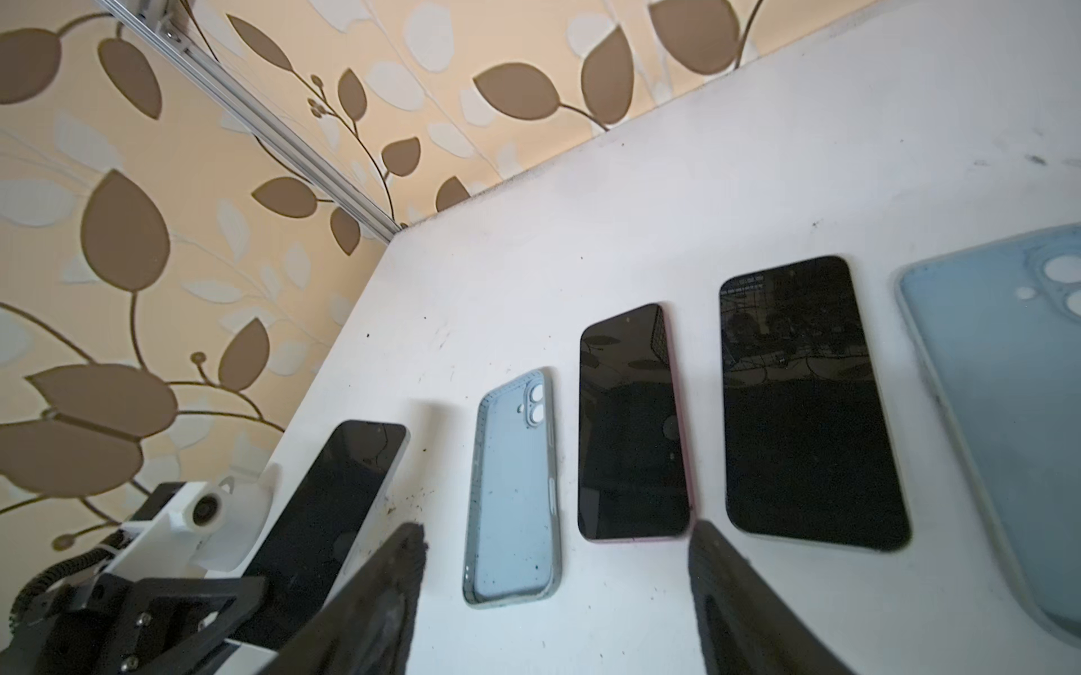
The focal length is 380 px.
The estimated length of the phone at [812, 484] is 144 mm.
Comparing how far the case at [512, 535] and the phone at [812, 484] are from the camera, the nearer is the phone.
